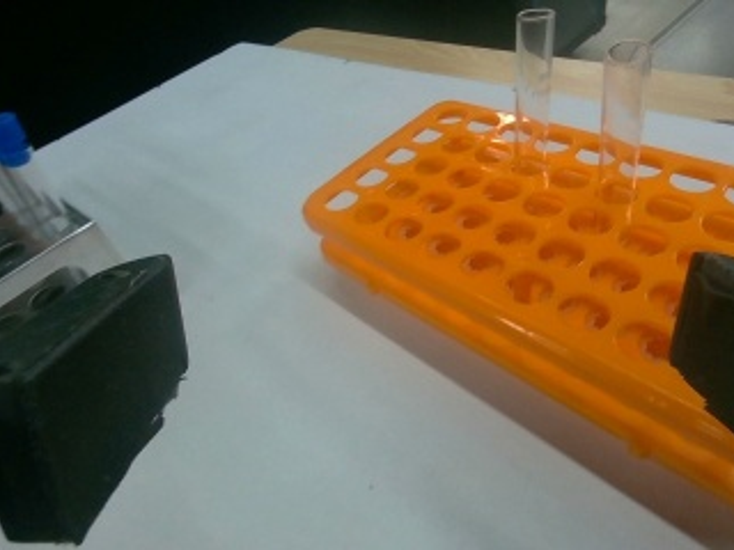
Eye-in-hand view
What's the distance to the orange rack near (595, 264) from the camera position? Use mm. roughly 188mm
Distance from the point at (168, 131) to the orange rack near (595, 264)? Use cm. roughly 43.3cm
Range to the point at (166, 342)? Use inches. roughly 3.1in
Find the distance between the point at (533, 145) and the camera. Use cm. roughly 24.4cm
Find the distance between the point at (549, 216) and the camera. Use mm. roughly 219mm
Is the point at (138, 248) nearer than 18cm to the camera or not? no
